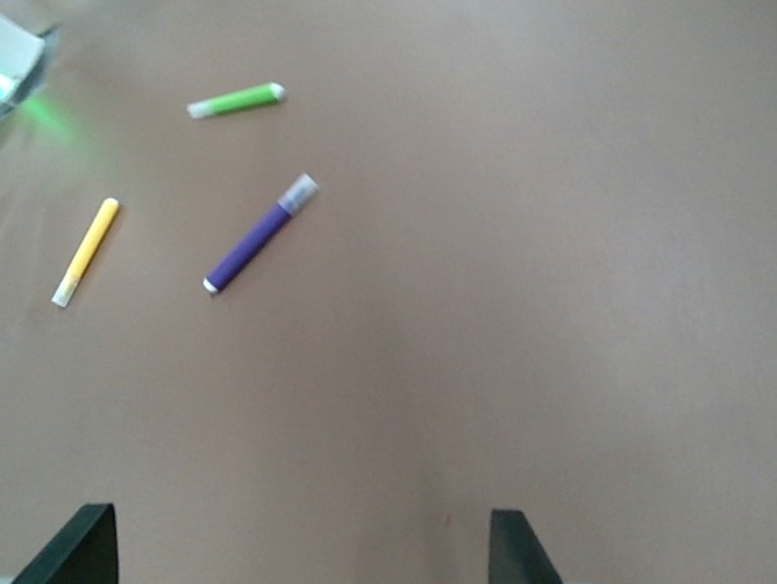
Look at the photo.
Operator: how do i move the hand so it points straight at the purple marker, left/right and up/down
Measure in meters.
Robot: left by 0.038, up by 0.091
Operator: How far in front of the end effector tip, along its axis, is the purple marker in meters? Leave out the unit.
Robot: 0.399
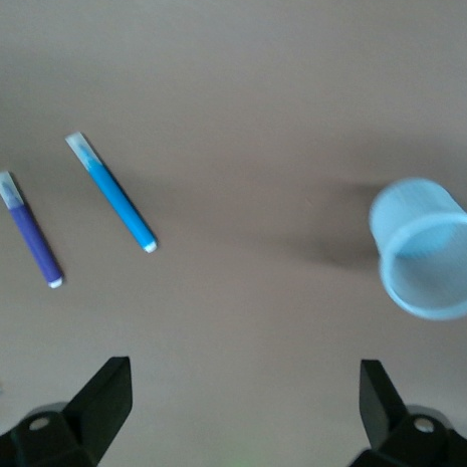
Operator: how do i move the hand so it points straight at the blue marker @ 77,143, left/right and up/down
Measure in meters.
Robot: left by 0.177, up by 0.116
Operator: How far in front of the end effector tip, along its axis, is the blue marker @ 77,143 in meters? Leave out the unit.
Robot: 0.224
